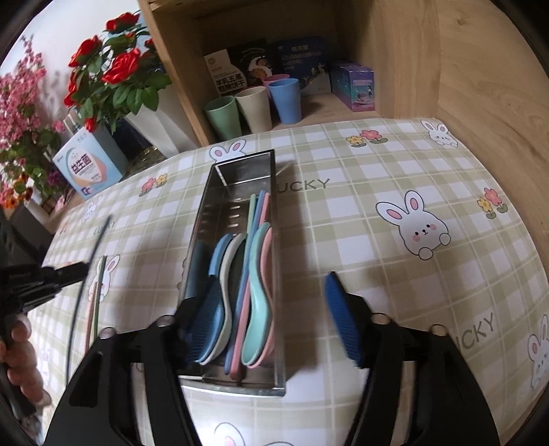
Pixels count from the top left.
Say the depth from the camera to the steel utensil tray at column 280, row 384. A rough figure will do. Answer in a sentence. From the lens, the steel utensil tray at column 280, row 384 is about 11 cm away.
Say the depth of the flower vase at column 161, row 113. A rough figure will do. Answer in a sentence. From the lens, the flower vase at column 161, row 113 is about 35 cm away.
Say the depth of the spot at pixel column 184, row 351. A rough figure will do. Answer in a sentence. From the lens, the spot at pixel column 184, row 351 is about 7 cm away.
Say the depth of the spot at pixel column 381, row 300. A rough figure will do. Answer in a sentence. From the lens, the spot at pixel column 381, row 300 is about 17 cm away.
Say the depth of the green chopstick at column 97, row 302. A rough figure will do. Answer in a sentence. From the lens, the green chopstick at column 97, row 302 is about 24 cm away.
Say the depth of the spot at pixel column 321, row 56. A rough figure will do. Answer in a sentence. From the lens, the spot at pixel column 321, row 56 is about 47 cm away.
